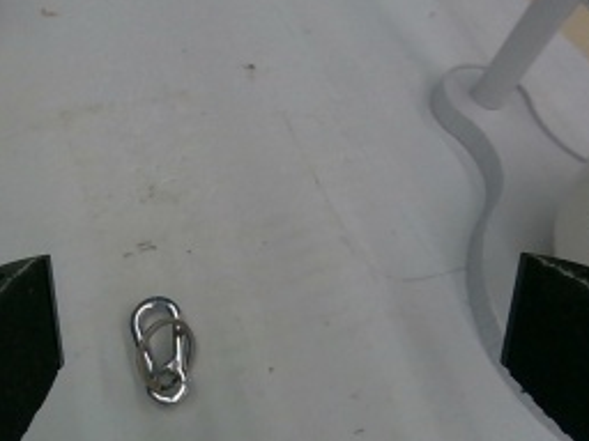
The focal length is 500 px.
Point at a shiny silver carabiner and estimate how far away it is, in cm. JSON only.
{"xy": [157, 311], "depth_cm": 22.6}
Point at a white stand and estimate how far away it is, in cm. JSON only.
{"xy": [479, 102], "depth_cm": 29.9}
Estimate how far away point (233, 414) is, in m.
0.208
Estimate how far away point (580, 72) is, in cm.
34.7
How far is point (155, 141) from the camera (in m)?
0.276
